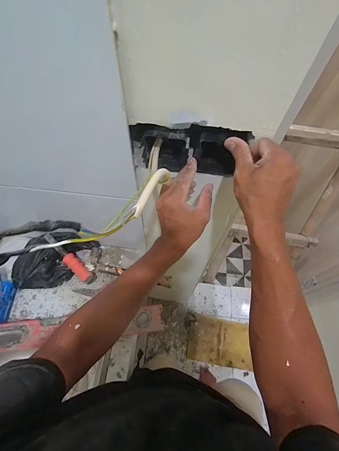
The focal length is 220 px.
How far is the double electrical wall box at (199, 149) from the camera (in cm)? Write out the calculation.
Edge pixels: (143, 133), (248, 143)
Actual size ≈ 17.2 cm
Apparent size = √((248 - 143)² + (143 - 133)²) = 105 px
Distance = focal length × actual size / apparent size = 220 × 17.2 / 105 = 36.0 cm
